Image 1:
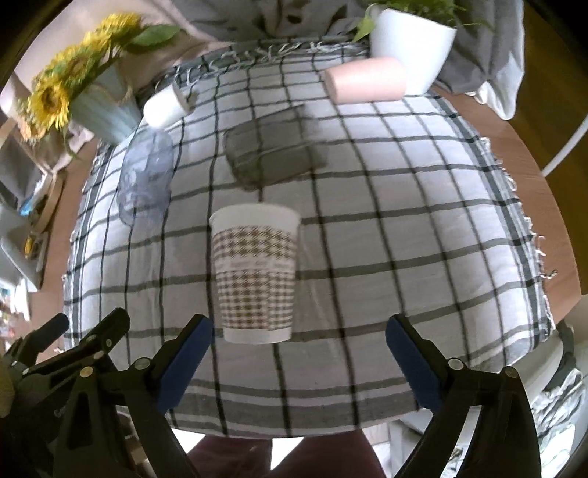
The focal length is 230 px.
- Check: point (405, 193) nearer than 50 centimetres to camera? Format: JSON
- {"answer": true}
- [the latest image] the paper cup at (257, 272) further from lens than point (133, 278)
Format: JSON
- {"answer": false}
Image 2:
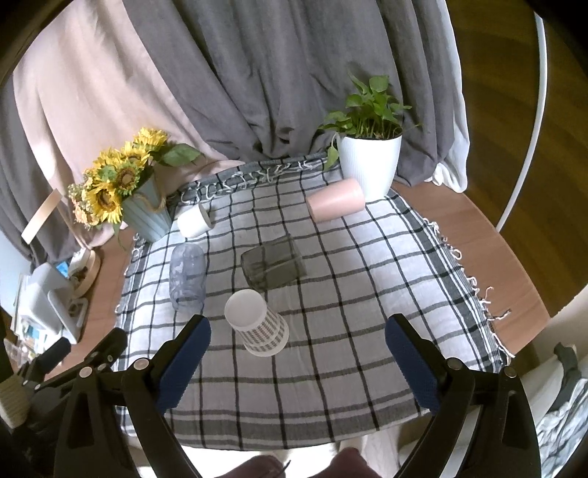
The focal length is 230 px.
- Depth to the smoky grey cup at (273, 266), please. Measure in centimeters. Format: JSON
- {"answer_cm": 38.6}
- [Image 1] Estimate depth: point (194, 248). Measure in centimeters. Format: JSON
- {"answer_cm": 22.1}
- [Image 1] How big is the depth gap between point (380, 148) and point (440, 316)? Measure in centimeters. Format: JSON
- {"answer_cm": 6.6}
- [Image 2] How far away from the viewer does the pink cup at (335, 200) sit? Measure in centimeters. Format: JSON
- {"answer_cm": 42.7}
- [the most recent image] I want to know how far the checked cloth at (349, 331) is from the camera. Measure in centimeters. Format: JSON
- {"answer_cm": 31.3}
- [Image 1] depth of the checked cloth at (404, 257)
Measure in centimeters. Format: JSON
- {"answer_cm": 19.9}
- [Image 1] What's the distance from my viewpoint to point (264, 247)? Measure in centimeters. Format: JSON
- {"answer_cm": 15.1}
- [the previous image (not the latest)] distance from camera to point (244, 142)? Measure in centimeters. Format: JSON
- {"answer_cm": 19.2}
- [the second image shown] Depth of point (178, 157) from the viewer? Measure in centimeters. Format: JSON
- {"answer_cm": 45.5}
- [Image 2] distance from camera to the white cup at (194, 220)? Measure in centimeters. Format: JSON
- {"answer_cm": 46.2}
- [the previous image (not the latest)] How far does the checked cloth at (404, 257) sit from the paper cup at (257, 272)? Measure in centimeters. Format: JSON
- {"answer_cm": 13.8}
